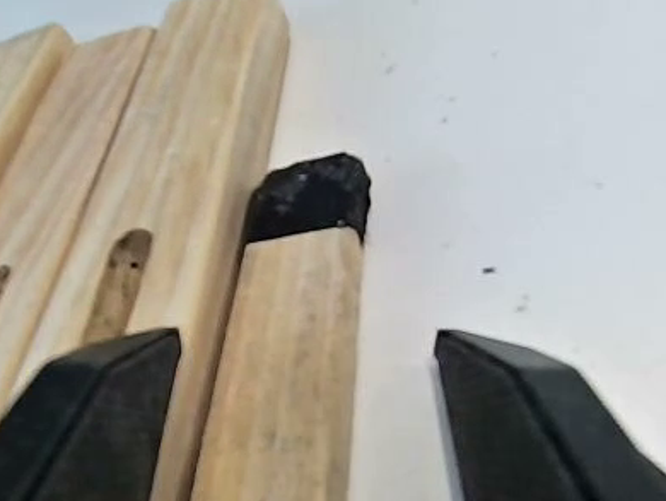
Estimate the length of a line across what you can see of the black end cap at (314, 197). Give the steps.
Real size ≈ 2.9 cm
Endpoints: (251, 197), (369, 197)
Apparent size = 369 − 251 = 118 px
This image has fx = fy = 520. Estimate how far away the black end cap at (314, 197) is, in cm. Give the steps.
Distance from the camera = focal length × real size / apparent size = 520 × 2.9 / 118 = 12.8 cm
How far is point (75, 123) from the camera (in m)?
0.155
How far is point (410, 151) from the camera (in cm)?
13.4
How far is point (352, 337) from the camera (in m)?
0.108
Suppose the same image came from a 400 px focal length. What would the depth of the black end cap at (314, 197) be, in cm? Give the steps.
Distance from the camera = focal length × real size / apparent size = 400 × 2.9 / 118 = 9.8 cm
